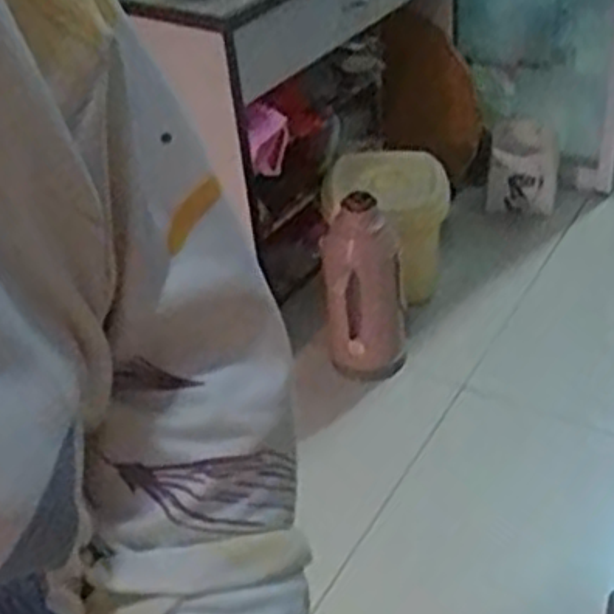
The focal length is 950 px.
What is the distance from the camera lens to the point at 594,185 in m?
2.197

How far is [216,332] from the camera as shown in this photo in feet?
1.102

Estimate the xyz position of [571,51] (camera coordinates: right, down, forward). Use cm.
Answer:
(56.2, -54.3, 199.4)

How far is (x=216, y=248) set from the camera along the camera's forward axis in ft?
1.065

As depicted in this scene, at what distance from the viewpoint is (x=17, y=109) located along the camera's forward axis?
256 mm

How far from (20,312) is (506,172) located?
1.891 metres

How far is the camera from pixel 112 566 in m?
0.339

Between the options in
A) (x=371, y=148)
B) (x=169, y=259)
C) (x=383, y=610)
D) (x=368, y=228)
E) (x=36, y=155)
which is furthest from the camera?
(x=383, y=610)

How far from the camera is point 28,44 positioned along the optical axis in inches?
9.90

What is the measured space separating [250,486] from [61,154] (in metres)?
0.144

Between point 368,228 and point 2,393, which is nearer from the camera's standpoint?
point 2,393

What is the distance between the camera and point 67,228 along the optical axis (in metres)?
0.282

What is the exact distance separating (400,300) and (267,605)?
1402 mm

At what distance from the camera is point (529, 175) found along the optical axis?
2.122 metres

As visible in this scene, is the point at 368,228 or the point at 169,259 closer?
the point at 169,259

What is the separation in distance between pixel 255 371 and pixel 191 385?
2.3 cm

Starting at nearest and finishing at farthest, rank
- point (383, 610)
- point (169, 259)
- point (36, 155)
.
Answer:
1. point (36, 155)
2. point (169, 259)
3. point (383, 610)

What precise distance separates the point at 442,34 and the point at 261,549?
173.1 cm

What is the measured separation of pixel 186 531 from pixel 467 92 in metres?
1.783

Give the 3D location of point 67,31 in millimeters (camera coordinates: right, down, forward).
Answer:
(-64, -73, 256)

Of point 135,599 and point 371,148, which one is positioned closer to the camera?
point 135,599

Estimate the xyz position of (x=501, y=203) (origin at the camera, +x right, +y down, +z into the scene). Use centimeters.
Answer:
(42.8, -22.7, 207.4)

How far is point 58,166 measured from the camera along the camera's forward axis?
0.881 ft
